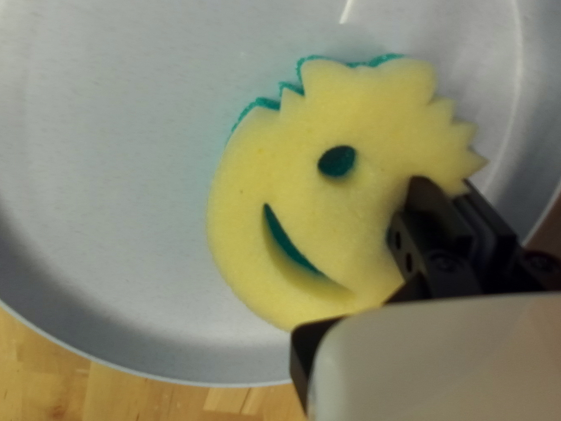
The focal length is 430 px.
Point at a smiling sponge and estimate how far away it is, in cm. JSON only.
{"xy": [325, 220], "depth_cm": 14.9}
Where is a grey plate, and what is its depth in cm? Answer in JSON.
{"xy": [64, 102], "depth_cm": 16.2}
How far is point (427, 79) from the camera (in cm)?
13.2
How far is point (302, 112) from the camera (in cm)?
13.5
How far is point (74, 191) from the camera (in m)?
0.182
